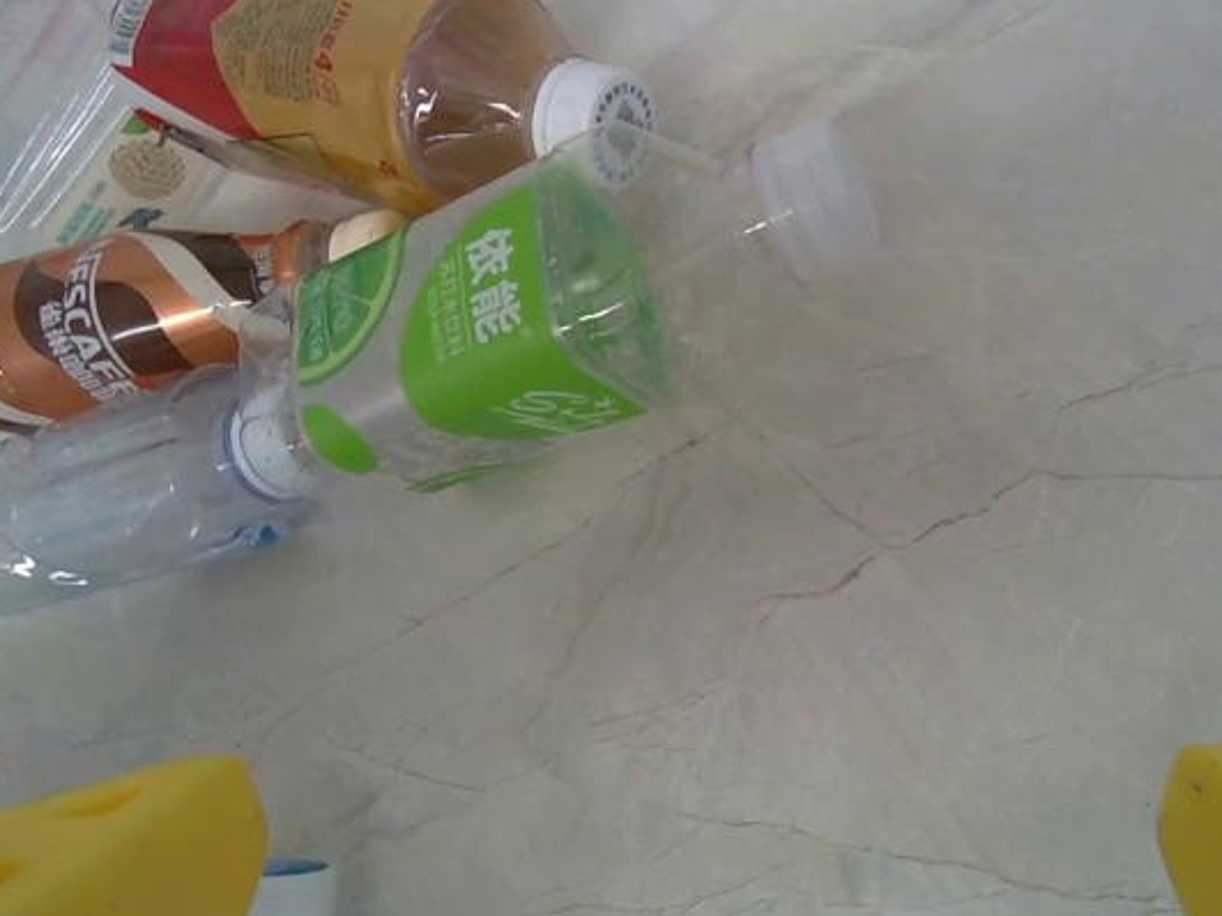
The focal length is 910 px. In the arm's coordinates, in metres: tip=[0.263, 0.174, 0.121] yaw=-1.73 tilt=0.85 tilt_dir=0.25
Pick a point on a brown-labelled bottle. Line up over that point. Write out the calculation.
Brown-labelled bottle: pixel (390, 86)
Where the gripper would land: (930, 766)
Gap right in the picture: about -0.104 m
Gap up in the picture: about 0.160 m
Picture right, in the arm's axes = (cos(yaw), sin(yaw)) = (cos(-1.73), sin(-1.73)) = (-0.159, -0.987)
Picture up, in the arm's axes = (-sin(yaw), cos(yaw)) = (0.987, -0.159)
Move = gap right * picture right + gap up * picture up = -0.104 * (-0.159, -0.987) + 0.160 * (0.987, -0.159) = (0.174, 0.077) m
Target = tip + move = (0.263, 0.174) + (0.174, 0.077) = (0.437, 0.251) m
Distance to move = sqrt(0.174^2 + 0.077^2) = 0.190 m
Lined up already (within 0.02 m)? 0.190 >= 0.02, so no
